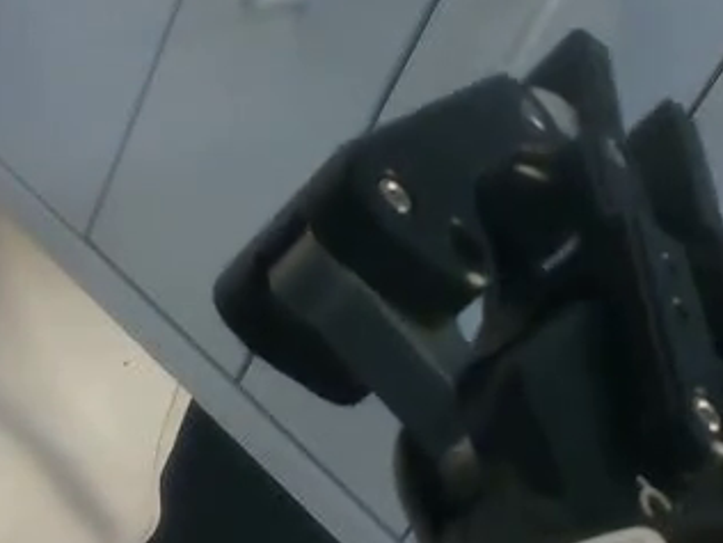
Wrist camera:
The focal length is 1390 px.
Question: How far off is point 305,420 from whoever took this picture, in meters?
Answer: 0.451 m.

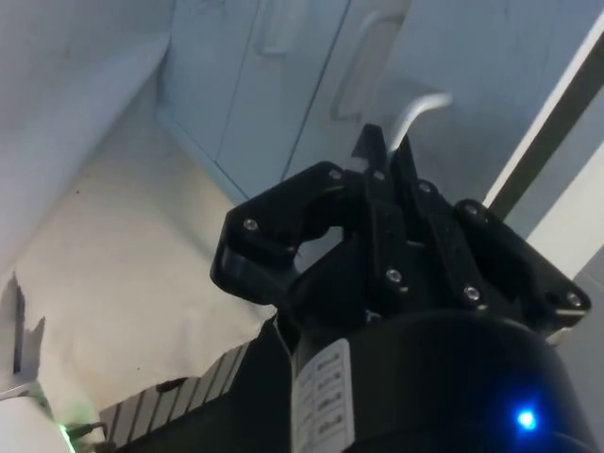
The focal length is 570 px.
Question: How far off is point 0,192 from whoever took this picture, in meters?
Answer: 0.485 m.

